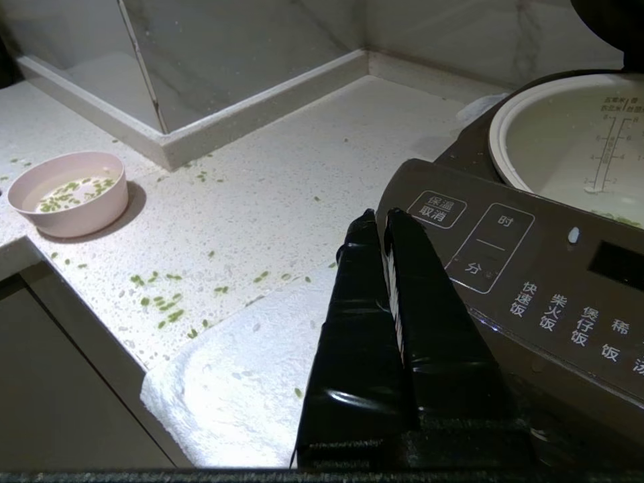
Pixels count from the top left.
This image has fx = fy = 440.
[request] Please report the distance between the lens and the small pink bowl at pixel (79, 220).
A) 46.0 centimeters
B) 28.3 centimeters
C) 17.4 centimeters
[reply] A
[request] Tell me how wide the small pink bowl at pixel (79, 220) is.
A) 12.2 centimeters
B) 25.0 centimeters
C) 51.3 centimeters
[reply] A
